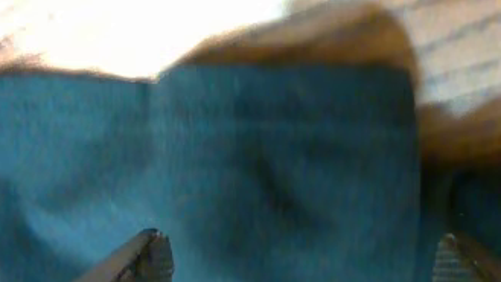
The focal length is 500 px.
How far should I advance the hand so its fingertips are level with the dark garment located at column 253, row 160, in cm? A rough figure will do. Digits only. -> 5
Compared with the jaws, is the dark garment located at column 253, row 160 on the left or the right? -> left
